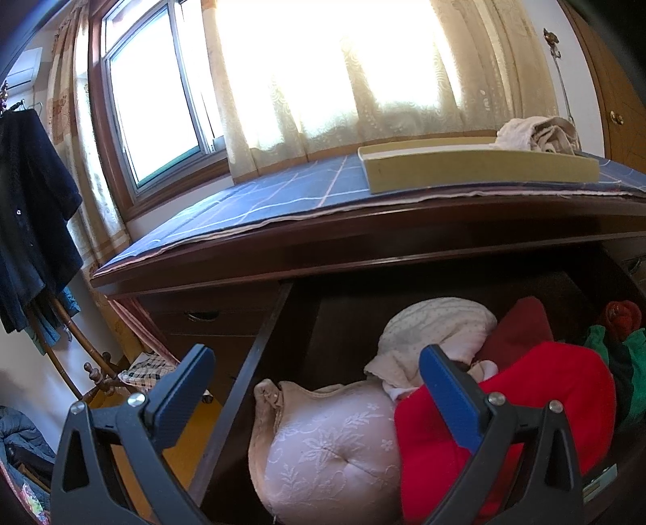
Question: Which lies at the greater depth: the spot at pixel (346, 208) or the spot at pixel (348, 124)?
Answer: spot at pixel (348, 124)

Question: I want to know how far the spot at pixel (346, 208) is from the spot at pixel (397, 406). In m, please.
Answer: 0.144

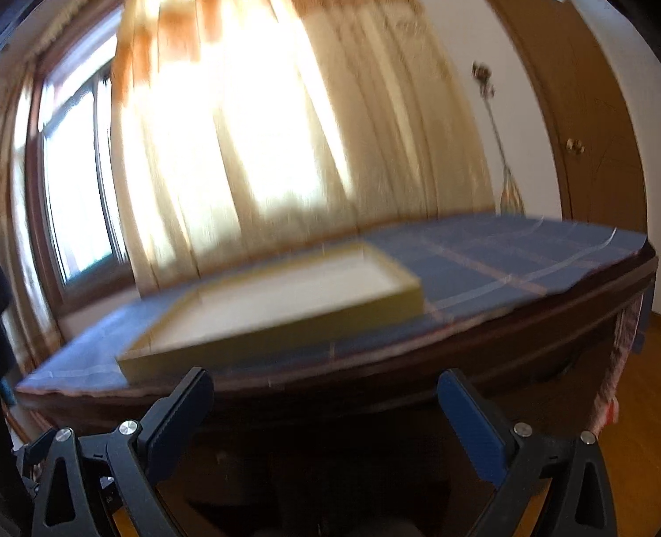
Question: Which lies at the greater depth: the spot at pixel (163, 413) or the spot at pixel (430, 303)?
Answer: spot at pixel (430, 303)

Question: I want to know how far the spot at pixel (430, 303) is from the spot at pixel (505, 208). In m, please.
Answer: 0.694

